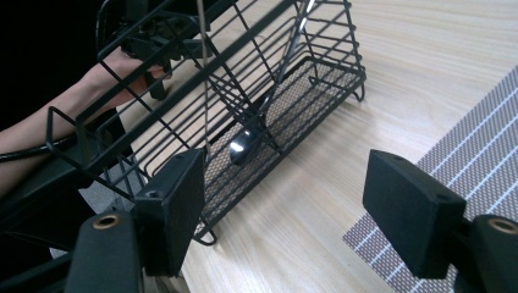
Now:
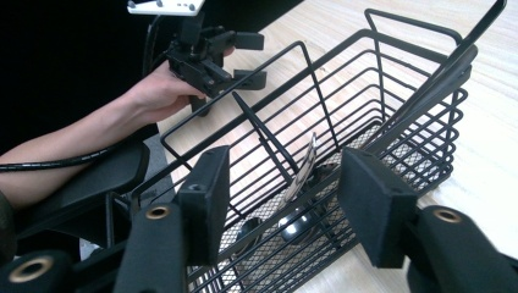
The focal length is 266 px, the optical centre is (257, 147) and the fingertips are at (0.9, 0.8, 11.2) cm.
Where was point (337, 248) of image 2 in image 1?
[281, 152]
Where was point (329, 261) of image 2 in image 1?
[273, 165]
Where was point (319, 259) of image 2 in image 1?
[264, 166]
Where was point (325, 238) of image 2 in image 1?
[269, 148]
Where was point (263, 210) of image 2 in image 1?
[214, 146]
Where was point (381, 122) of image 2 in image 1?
[312, 58]
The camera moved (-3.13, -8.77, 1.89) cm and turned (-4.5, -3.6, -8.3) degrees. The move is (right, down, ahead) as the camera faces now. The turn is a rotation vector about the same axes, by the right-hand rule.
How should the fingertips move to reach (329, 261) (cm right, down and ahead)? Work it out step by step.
Match in image 1: (273, 165)
Lens distortion: small
Corrected for the turn = (273, 165) rotated by (4.5, 3.6, 8.3) degrees = (288, 148)
Parallax in y = 148 - 261 = -113 px
Pixels from centre = 148 - 147 = 1 px
Depth = (focal length × move down - pixels from centre × move ahead) / parallax = (266 × (-8.77) - 1 × 1.89) / (-113) = (-2332.82 - 1.89) / (-113) = -2334.71 / (-113) = 20.7 cm
Right of the camera = (x - centre x) × depth / focal length = (329 - 257) × 20.7 / 266 = 5.6 cm
Down from the camera = (y - centre y) × depth / focal length = (261 - 147) × 20.7 / 266 = 8.9 cm
Offset = (right, down, depth) - fingertips = (5.6, 8.9, 20.7) - (0.9, 0.8, 11.2) = (4.7, 8.1, 9.5) cm
Between the fingers? no
